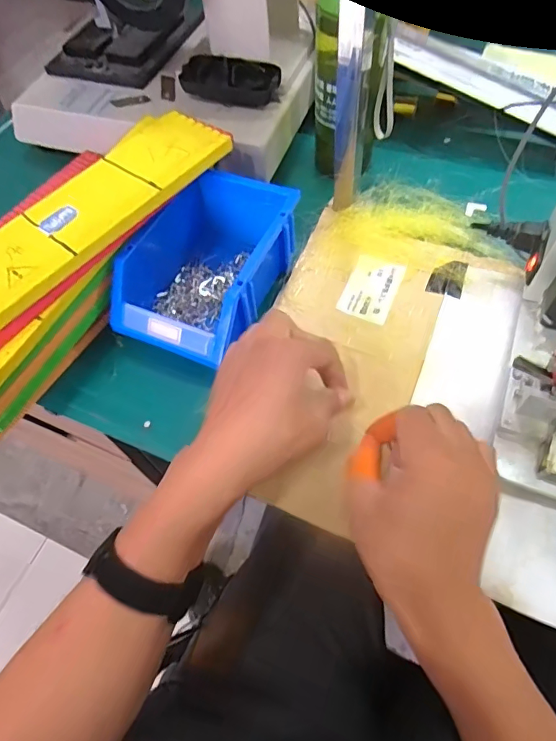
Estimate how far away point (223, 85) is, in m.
0.516
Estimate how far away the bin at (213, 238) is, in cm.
45.3
